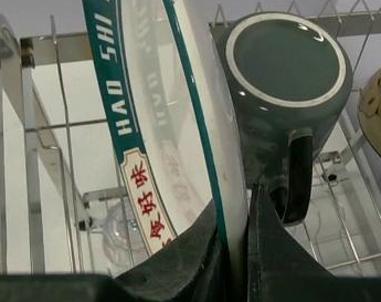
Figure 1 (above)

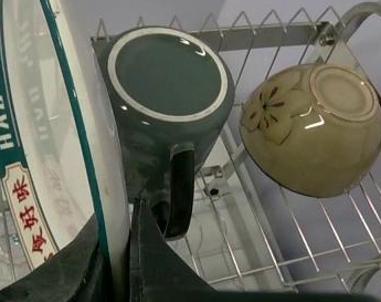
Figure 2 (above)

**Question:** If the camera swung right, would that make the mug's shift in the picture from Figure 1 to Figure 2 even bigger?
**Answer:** yes

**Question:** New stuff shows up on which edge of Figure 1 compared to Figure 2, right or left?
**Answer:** left

